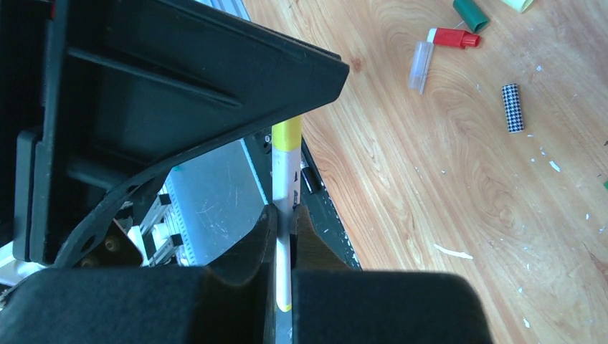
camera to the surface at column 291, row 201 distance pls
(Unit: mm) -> 132 mm
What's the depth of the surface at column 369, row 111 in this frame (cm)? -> 32.5 cm
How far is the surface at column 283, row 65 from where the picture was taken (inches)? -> 3.8 in
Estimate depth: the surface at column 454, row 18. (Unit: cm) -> 25.4 cm
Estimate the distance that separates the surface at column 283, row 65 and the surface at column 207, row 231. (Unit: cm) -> 59.9 cm
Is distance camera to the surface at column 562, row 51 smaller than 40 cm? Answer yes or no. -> Yes
